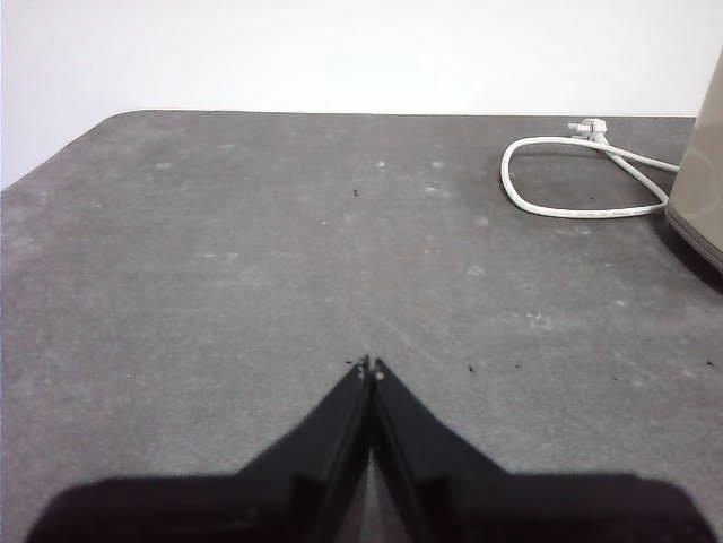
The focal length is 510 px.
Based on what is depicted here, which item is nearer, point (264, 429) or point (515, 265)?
point (264, 429)

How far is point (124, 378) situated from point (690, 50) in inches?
31.83

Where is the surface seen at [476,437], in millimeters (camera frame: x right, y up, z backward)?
(54, -84, -262)

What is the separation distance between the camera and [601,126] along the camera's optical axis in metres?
0.628

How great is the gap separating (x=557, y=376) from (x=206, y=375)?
20.4cm

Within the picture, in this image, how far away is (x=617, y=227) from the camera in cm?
45.7

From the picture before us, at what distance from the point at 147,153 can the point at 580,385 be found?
512 millimetres

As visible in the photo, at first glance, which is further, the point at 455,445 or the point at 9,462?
the point at 9,462

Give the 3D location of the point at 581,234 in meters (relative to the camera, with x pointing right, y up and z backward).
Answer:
(0.183, 0.032, -0.445)

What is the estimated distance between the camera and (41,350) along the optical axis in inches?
12.19

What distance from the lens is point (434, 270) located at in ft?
1.285

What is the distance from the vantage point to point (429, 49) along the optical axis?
701 mm

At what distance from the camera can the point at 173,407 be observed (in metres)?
0.275

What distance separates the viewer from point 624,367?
1.011ft

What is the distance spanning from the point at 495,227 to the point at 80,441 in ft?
1.130

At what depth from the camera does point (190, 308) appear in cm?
34.7

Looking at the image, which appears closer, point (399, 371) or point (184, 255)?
point (399, 371)
